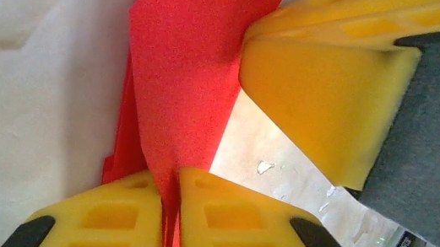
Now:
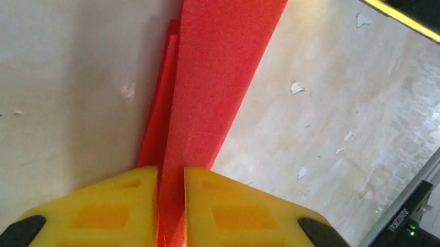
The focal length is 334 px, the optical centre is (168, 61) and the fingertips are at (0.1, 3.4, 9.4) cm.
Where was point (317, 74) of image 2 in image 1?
[285, 148]
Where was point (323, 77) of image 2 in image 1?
[292, 150]
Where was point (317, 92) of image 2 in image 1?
[288, 163]
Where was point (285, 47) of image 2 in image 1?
[244, 134]
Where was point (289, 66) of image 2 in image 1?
[252, 151]
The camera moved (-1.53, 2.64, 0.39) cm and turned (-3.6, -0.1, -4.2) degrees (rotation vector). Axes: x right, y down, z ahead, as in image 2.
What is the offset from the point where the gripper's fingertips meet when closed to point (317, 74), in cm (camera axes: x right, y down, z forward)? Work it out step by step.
Match in image 1: (285, 148)
Lens distortion: small
Corrected for the turn = (285, 148) rotated by (3.6, 0.1, 4.2) degrees = (278, 134)
Parallax in y = 134 - 74 = 60 px
Pixels from centre = 134 - 61 = 73 px
Depth = (focal length * move down - pixels from centre * move ahead) / parallax = (334 * 2.64 - 73 * 0.39) / 60 = (881.76 - 28.47) / 60 = 853.29 / 60 = 14.2 cm
Right of the camera = (x - centre x) * depth / focal length = (317 - 168) * 14.2 / 334 = 6.3 cm
Down from the camera = (y - centre y) * depth / focal length = (74 - 61) * 14.2 / 334 = 0.6 cm
Offset = (right, down, depth) - fingertips = (6.3, 0.6, 14.2) - (0.1, 3.4, 9.4) = (6.2, -2.8, 4.8) cm
Between the fingers? no
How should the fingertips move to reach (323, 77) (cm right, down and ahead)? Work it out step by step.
Match in image 1: (292, 150)
Lens distortion: small
Corrected for the turn = (292, 150) rotated by (3.6, 0.1, 4.2) degrees = (285, 137)
Parallax in y = 137 - 77 = 60 px
Pixels from centre = 137 - 61 = 76 px
Depth = (focal length * move down - pixels from centre * move ahead) / parallax = (334 * 2.64 - 76 * 0.39) / 60 = (881.76 - 29.64) / 60 = 852.12 / 60 = 14.2 cm
Right of the camera = (x - centre x) * depth / focal length = (323 - 168) * 14.2 / 334 = 6.6 cm
Down from the camera = (y - centre y) * depth / focal length = (77 - 61) * 14.2 / 334 = 0.7 cm
Offset = (right, down, depth) - fingertips = (6.6, 0.7, 14.2) - (0.1, 3.4, 9.4) = (6.5, -2.7, 4.8) cm
Between the fingers? no
